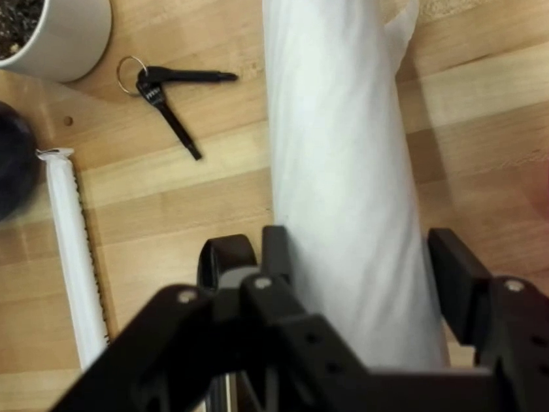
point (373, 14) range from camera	0.17 meters
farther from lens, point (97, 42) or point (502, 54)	point (97, 42)
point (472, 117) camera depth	0.24 meters
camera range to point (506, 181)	0.23 meters
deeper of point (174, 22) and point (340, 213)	point (174, 22)
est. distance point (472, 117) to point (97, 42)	0.23 meters
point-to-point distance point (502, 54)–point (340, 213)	0.14 meters
